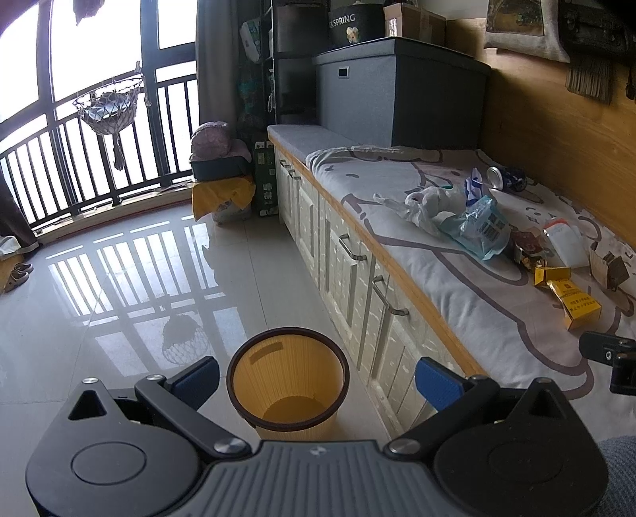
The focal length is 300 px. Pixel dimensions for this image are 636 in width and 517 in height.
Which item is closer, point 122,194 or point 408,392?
point 408,392

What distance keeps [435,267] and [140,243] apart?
170.2 centimetres

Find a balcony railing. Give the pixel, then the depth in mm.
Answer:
(80,159), 1513 mm

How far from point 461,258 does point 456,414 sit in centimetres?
33.7

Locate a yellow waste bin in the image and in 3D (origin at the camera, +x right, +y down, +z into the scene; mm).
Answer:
(287, 381), at (-78, 236, 747)

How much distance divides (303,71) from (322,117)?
0.922 ft

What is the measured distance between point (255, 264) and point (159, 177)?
4.185ft

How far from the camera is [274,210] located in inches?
64.91

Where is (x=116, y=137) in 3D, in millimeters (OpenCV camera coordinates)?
(-1022, -777, 1104)

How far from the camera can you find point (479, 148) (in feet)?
2.71

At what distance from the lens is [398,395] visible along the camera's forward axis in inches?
22.28

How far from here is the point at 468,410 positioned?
73mm

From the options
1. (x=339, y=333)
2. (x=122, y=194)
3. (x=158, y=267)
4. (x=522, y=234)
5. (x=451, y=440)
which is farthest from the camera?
(x=122, y=194)

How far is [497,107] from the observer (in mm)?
684

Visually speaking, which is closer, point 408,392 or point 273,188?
point 408,392

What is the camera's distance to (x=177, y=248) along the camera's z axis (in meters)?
1.46

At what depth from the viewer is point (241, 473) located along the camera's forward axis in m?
0.05

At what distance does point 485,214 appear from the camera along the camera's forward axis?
14.30 inches

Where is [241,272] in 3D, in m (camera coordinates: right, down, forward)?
(-0.336, -0.080, 1.283)
